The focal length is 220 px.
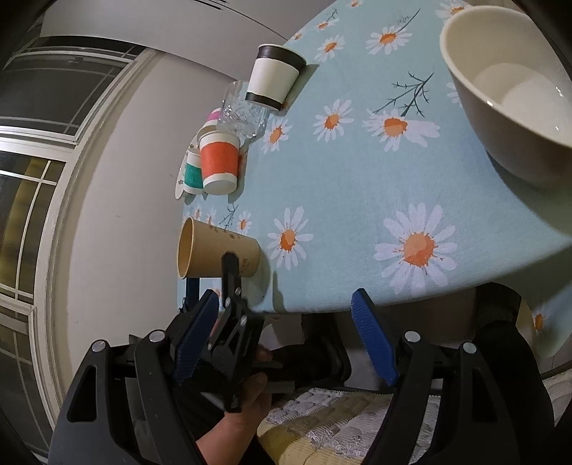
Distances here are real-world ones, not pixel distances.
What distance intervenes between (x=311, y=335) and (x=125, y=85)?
5.031 feet

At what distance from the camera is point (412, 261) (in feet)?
0.407

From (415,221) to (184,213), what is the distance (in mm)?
635

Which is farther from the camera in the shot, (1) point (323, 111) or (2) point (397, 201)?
(1) point (323, 111)

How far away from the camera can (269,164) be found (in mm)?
281

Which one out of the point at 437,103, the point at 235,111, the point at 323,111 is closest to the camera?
the point at 437,103

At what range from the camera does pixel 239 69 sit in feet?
4.119

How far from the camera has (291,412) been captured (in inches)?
13.13

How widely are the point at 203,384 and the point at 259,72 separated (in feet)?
1.211

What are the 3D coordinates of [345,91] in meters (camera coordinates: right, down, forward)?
(0.066, -0.156, 0.190)

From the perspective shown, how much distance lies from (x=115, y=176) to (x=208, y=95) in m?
0.858

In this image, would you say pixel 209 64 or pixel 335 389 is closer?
pixel 335 389

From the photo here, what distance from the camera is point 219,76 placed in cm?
128.8

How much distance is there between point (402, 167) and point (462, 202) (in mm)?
53

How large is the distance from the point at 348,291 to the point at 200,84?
1587 millimetres

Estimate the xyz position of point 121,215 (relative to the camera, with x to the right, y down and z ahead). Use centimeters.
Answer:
(-65.3, -8.8, 70.5)

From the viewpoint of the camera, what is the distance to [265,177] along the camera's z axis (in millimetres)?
281

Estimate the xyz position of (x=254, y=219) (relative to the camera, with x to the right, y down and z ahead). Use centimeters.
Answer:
(-3.8, -2.5, 28.7)

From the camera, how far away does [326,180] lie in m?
0.197

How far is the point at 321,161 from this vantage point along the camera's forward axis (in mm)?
205

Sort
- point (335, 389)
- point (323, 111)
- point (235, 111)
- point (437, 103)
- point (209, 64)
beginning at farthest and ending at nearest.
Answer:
point (209, 64), point (335, 389), point (235, 111), point (323, 111), point (437, 103)

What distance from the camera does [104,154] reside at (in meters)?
0.684
